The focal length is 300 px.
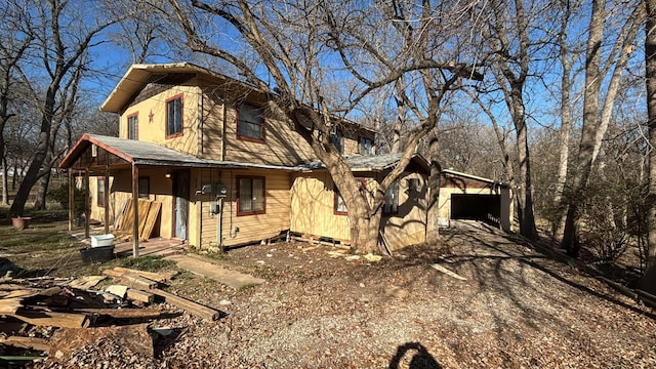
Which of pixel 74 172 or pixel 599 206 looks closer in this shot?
pixel 599 206

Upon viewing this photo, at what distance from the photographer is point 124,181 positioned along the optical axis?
12555mm

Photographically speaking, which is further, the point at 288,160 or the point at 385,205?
the point at 288,160

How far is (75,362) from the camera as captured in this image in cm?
314

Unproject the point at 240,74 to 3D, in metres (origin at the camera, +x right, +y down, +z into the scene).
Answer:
(-2.49, -3.12, 8.48)

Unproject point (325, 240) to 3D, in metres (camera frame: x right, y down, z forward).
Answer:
(-0.09, 1.97, 10.52)

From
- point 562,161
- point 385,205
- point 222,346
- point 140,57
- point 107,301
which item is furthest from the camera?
point 140,57

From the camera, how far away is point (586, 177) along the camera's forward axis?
9414mm

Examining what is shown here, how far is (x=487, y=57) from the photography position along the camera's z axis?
24.0ft

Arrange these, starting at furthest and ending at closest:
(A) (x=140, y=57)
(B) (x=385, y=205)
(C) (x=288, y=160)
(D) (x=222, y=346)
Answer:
(A) (x=140, y=57) > (C) (x=288, y=160) > (B) (x=385, y=205) > (D) (x=222, y=346)

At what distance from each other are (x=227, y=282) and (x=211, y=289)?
1.45 ft

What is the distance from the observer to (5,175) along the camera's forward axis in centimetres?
2342

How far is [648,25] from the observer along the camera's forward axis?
20.2 feet

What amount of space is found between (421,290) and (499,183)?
12.5 metres

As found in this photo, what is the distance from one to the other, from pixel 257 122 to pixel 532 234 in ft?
40.1

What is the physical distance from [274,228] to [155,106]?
20.3ft

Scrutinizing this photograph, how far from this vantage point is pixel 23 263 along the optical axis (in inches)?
287

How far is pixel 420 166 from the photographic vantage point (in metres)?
11.7

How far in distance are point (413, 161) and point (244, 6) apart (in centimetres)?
735

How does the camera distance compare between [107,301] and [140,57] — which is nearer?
[107,301]

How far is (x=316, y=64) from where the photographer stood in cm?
825

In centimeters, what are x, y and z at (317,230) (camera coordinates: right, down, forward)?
(-38, 163, 1066)

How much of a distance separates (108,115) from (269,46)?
29827 mm
